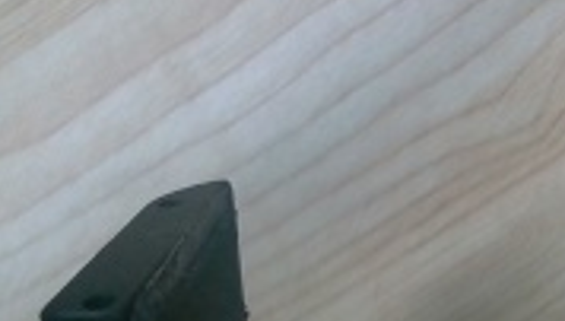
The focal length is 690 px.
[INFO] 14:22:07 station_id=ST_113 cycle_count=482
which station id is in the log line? The station id is ST_113.
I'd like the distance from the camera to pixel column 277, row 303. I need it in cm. approx. 14.2 cm
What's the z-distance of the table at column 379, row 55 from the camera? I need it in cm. approx. 15.0 cm
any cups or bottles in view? No, none in view.
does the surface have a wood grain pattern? Yes, wavy grain lines run across it.
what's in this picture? A dark, angular gripper-like part with holes in it pokes in at the lower left, over a pale surface with wood grain.
